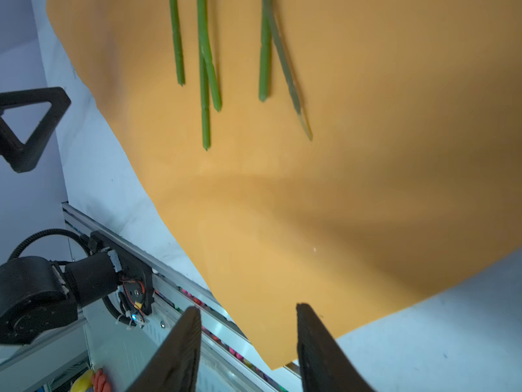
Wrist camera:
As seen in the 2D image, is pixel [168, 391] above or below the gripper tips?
below
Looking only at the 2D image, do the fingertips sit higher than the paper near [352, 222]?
no
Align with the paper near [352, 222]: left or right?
right
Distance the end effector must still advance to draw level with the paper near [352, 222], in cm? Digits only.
4.0
